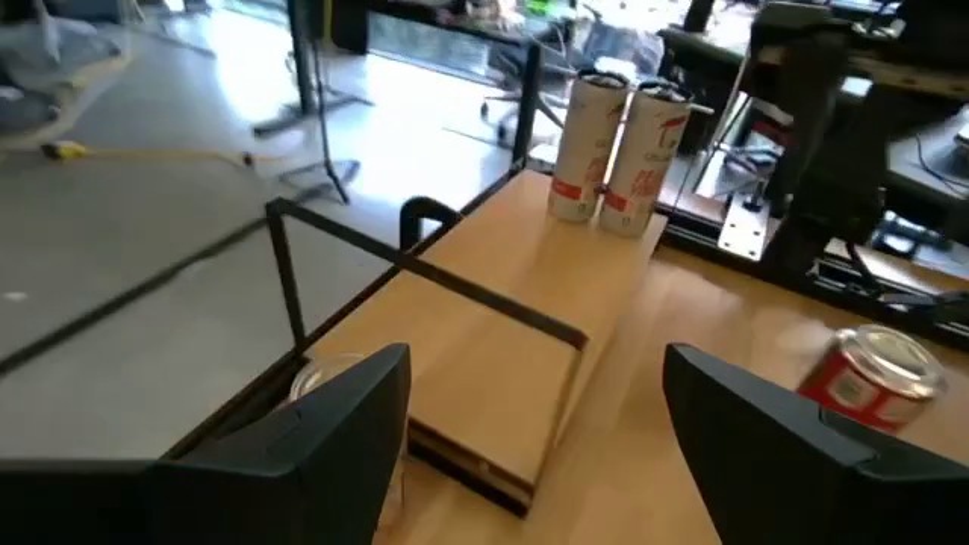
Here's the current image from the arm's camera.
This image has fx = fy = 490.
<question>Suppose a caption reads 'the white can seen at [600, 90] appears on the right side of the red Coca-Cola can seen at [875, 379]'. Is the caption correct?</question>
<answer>no</answer>
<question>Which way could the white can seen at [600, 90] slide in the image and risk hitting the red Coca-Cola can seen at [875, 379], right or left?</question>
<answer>right</answer>
